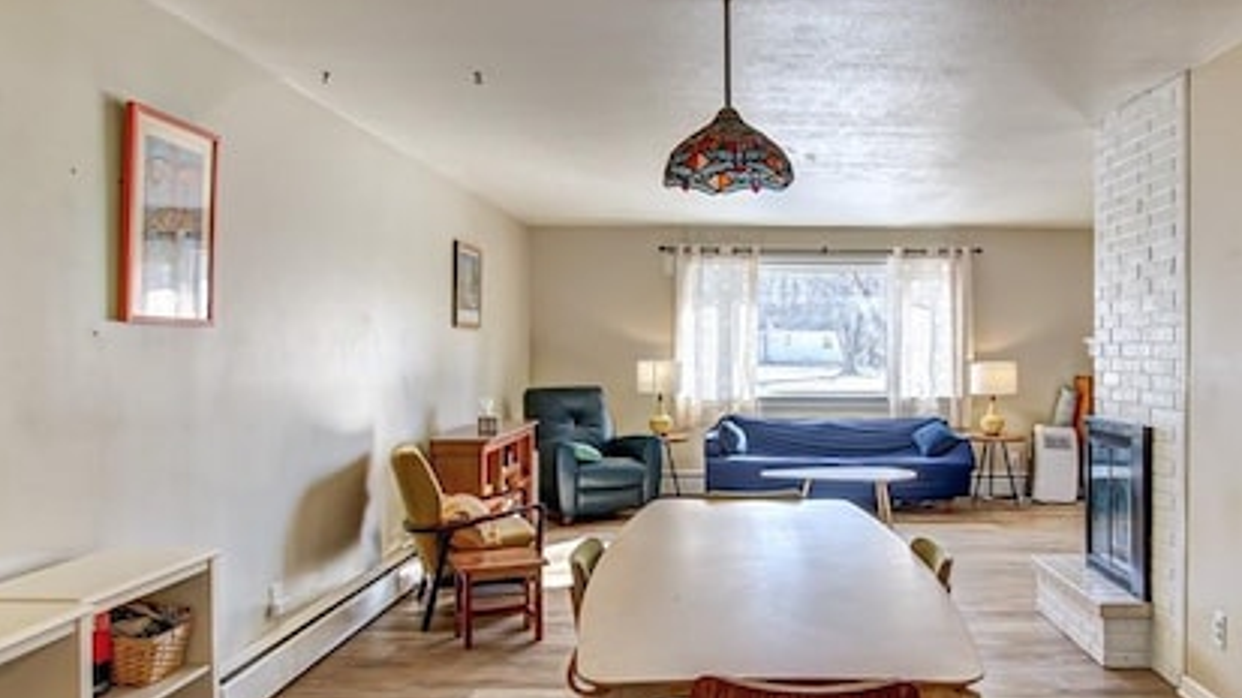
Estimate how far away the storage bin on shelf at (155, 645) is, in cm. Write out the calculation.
Endpoints: (146, 600), (146, 687)
True span ~ 21.3 cm
Apparent span = 687 - 600 = 87 px
Focal length ~ 1190 px
Distance from the camera = focal length * true span / apparent span = 1190 * 21.3 / 87 = 291.3 cm
